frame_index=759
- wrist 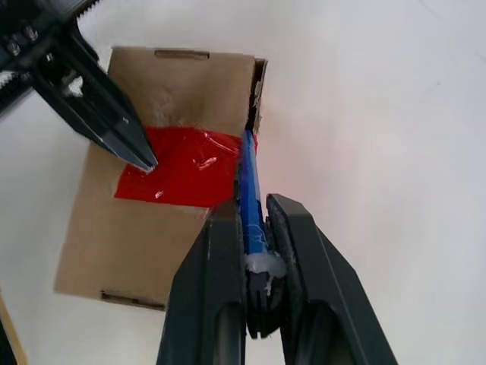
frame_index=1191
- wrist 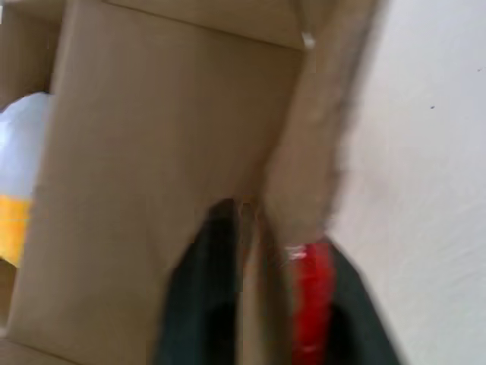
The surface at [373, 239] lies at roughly 15.7cm from the camera.
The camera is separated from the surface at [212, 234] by 7.1cm.
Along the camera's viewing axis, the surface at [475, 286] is 14.0cm out.
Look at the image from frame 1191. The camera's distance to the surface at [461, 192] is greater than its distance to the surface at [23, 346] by 2.7cm.
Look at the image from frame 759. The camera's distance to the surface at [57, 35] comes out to 13.4cm.
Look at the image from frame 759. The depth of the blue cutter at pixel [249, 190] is 9.7cm.
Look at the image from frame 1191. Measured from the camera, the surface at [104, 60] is 11.5cm away.
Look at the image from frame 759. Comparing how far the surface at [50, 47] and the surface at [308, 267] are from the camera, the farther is the surface at [50, 47].
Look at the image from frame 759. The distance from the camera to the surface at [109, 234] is 13.2cm.
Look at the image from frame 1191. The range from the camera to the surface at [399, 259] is 15.3cm.
